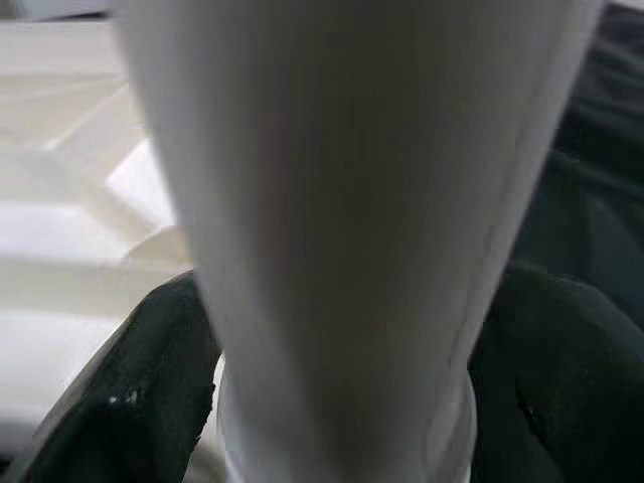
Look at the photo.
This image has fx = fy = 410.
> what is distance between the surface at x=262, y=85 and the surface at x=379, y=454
5.6 cm.
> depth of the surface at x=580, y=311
6.6 cm.
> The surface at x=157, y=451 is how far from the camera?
5.9 cm.
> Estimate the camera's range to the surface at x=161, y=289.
7.1 cm.
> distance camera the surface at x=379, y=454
6.2 cm.
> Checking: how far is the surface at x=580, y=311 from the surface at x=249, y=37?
6.5 cm.
